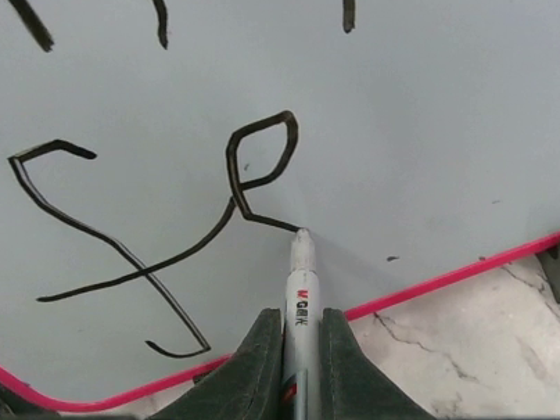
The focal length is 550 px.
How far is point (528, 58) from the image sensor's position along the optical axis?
156 millimetres

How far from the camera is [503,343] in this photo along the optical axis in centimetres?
22.0

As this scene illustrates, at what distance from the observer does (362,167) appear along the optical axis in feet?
0.574

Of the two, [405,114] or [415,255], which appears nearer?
[405,114]

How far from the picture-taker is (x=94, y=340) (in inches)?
8.31

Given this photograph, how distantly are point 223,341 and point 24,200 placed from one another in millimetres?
93

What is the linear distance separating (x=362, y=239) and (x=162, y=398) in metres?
0.128

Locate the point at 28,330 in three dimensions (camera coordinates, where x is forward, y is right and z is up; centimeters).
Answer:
(20.3, -9.1, -4.4)

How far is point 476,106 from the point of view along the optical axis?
0.540 feet

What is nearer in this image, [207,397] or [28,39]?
[207,397]

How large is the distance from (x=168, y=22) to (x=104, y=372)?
0.479 feet

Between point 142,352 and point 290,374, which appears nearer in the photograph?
point 290,374

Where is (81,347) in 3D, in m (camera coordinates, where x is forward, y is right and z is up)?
(0.212, -0.076, -0.053)

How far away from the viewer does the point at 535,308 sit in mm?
220

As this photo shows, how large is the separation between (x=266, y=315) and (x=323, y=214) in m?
0.057

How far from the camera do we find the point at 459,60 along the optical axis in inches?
6.09

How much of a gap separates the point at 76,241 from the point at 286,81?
8.6 centimetres

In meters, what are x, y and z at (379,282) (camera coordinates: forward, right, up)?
(0.210, 0.039, -0.028)

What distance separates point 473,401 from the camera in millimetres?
217

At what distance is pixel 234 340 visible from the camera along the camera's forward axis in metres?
0.222

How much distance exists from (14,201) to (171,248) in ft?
0.159

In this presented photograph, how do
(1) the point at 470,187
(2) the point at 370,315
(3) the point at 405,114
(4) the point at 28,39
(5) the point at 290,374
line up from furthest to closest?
(2) the point at 370,315 → (1) the point at 470,187 → (3) the point at 405,114 → (4) the point at 28,39 → (5) the point at 290,374

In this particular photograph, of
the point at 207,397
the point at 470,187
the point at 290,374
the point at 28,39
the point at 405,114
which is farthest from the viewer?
the point at 470,187
